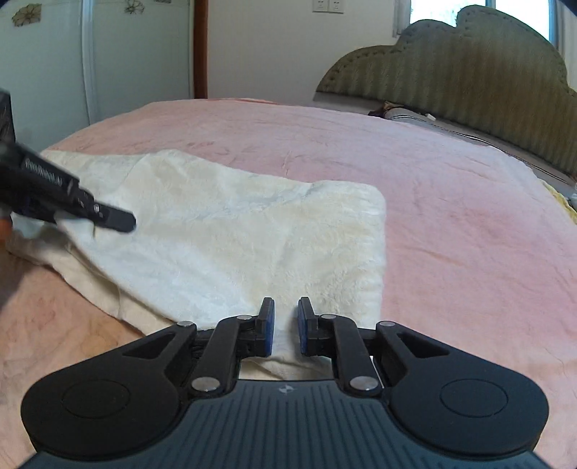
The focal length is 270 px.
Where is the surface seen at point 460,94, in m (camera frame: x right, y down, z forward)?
(0.837, -0.710, 0.956)

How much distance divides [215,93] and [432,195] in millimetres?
1483

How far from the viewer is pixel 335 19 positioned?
97.7 cm

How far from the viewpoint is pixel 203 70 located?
127.7cm

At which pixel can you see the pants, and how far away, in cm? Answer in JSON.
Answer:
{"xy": [361, 224], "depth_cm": 18.5}

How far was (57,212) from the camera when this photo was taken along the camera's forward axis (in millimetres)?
160

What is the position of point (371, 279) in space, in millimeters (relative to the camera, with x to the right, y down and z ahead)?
(49, 22, 151)

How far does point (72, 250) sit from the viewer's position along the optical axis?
156 mm

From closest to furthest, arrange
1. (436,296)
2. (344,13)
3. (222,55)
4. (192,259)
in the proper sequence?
1. (192,259)
2. (436,296)
3. (344,13)
4. (222,55)

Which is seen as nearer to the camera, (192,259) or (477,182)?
(192,259)

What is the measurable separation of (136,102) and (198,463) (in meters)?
1.37

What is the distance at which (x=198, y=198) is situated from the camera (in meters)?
0.20

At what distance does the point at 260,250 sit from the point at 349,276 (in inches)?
2.16

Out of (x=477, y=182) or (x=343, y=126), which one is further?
(x=343, y=126)

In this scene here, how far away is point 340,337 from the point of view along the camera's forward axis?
8.0 cm

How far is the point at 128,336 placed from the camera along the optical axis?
127mm

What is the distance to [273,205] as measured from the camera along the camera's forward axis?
0.19m

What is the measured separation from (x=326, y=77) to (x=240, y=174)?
122.1 centimetres
